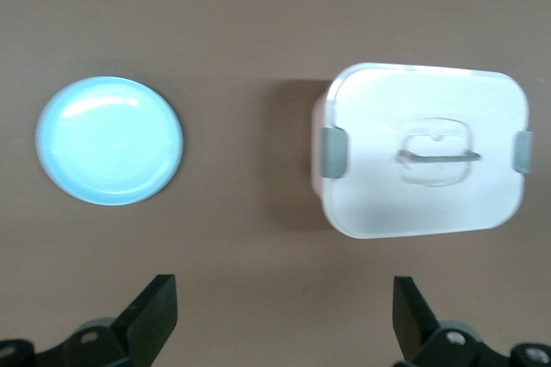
Q1. Along the gripper's pointing direction, how far is the fingertip plane from the box at (419, 206)? I need it in inches.
A1. approx. 14.2 inches

Q2. gripper to the box at (419, 206): go left or go right?
A2. right

